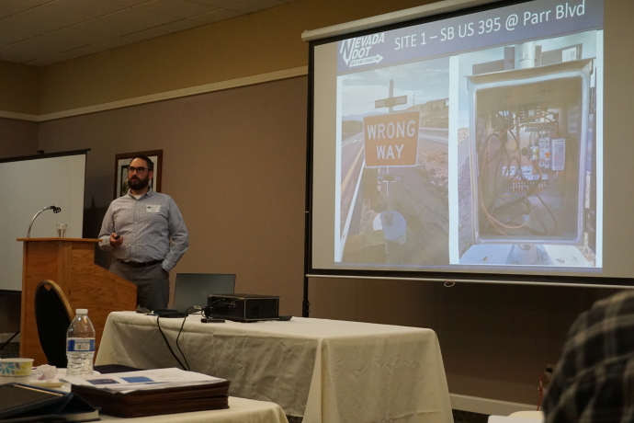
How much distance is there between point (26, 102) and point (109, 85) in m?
1.30

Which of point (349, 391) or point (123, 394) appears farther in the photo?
point (349, 391)

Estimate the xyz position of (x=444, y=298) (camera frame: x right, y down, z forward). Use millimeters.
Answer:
(808, 552, 4418)

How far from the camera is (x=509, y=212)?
12.0ft

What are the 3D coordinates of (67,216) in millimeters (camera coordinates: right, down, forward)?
(-2316, 47, 6457)

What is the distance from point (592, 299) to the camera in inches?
149

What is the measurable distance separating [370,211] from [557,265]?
1.17m

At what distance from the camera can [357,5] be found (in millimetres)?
5004

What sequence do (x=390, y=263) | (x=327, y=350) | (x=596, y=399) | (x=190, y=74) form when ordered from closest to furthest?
(x=596, y=399)
(x=327, y=350)
(x=390, y=263)
(x=190, y=74)

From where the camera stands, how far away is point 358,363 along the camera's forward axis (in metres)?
2.17

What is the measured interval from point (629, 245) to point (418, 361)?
4.69 feet

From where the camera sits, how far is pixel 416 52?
403 centimetres

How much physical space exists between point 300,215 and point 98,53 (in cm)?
325

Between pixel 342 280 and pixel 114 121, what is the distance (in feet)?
10.5

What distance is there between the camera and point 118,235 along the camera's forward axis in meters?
5.08

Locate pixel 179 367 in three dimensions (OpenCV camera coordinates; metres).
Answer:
(-0.51, 0.58, 2.57)

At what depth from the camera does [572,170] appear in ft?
11.3

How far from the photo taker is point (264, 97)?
560 centimetres

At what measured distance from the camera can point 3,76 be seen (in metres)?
7.46

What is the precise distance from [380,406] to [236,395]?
0.50 metres

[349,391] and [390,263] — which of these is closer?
[349,391]

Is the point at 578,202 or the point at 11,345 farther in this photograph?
the point at 11,345

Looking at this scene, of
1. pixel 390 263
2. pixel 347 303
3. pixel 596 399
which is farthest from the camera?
pixel 347 303
